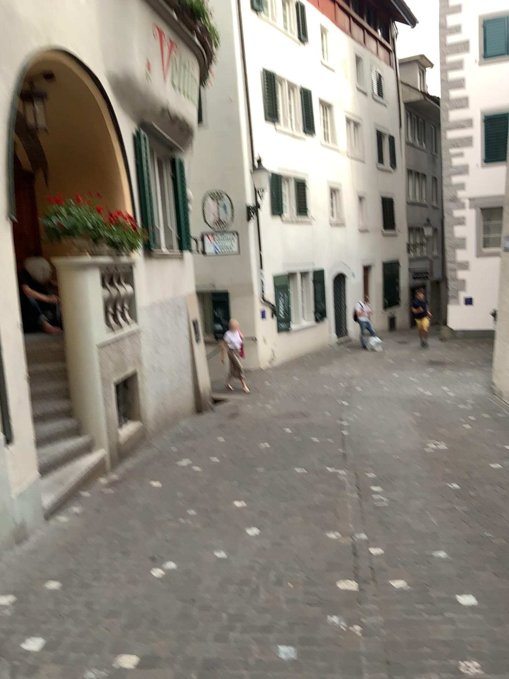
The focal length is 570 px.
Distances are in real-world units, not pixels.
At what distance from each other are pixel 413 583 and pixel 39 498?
2932mm

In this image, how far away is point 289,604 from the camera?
123 inches

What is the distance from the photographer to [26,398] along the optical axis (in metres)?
4.34

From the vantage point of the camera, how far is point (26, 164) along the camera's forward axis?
188 inches

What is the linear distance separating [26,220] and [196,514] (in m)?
2.85

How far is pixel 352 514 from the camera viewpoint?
449 centimetres

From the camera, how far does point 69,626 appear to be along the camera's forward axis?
115 inches

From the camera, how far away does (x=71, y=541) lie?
4.08 m

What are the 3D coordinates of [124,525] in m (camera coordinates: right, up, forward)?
(-1.01, -1.45, 4.39)

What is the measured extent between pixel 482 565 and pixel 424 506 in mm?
1055

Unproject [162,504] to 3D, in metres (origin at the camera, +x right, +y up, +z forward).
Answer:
(-0.81, -1.43, 4.87)

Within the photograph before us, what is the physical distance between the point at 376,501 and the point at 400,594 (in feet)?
5.09

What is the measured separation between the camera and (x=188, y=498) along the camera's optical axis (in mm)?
4996

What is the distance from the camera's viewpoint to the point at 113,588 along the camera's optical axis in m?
3.33

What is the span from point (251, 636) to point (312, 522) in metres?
1.63

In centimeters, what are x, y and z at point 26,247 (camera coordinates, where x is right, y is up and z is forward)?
(-199, 79, 493)

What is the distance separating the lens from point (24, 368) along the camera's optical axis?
4398 mm
